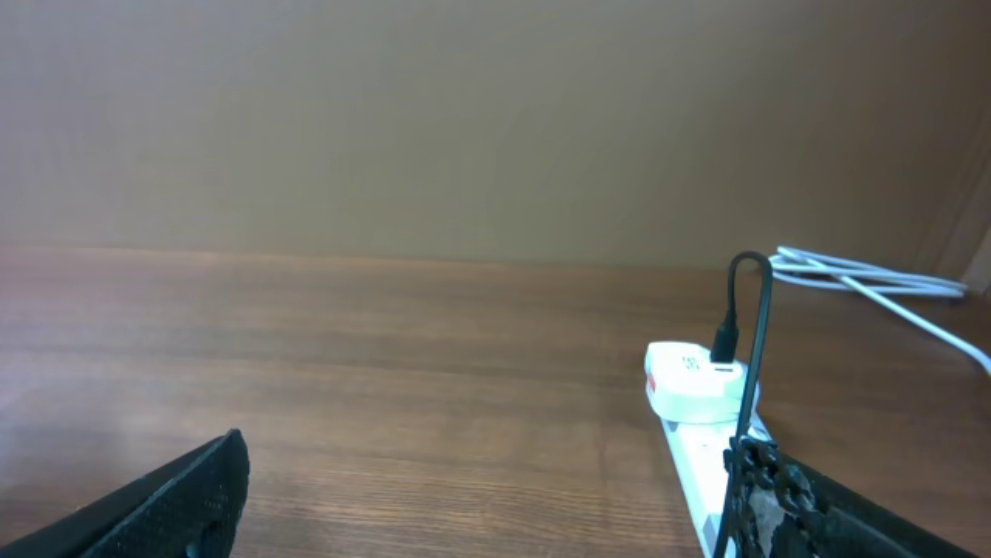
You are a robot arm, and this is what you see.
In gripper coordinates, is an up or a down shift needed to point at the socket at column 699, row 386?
down
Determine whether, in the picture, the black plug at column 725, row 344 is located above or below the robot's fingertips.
above
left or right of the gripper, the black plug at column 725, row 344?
right
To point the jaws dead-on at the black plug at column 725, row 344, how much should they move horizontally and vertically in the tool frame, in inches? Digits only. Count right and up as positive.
[6.3, -4.5]
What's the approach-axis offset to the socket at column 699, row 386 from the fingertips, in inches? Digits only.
8.1
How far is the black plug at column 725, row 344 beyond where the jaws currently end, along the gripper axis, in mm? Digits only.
225
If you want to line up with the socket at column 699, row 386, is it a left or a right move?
right
